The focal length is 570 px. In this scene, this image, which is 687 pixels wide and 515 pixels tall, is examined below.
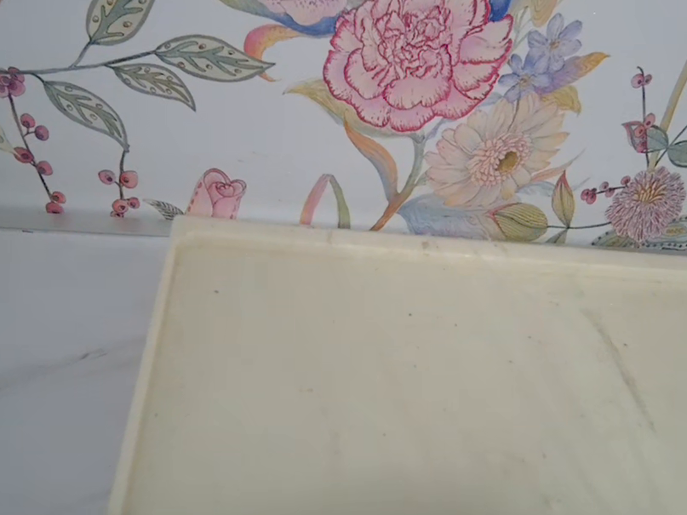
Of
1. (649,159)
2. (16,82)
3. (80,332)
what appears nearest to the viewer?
(80,332)

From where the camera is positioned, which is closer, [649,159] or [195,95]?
[195,95]

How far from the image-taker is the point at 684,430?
15.6cm

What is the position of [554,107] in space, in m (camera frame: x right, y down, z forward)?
(0.197, -0.130, 0.527)

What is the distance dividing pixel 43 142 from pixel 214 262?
1.301 feet

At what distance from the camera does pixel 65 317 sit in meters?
0.43

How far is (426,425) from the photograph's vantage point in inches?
5.91

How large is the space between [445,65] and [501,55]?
49 millimetres

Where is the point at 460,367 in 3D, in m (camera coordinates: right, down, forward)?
(0.034, 0.030, 0.165)

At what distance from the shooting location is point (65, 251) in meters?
0.48

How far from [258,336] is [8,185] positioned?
0.46 m

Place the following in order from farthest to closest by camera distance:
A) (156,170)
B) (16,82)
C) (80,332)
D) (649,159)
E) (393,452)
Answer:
(649,159) → (156,170) → (16,82) → (80,332) → (393,452)

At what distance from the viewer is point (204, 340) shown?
0.515 feet

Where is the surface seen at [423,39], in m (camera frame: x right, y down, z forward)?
(0.068, -0.169, 0.477)

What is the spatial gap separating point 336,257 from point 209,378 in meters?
0.06

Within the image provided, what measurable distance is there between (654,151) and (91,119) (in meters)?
0.53

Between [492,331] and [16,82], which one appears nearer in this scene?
[492,331]

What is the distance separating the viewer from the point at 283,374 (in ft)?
0.51

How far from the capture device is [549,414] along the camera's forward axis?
0.513 feet

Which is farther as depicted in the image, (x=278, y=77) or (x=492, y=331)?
(x=278, y=77)

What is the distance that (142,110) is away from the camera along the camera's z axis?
0.49 meters

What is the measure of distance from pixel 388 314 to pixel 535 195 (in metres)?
0.45

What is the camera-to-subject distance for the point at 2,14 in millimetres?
436
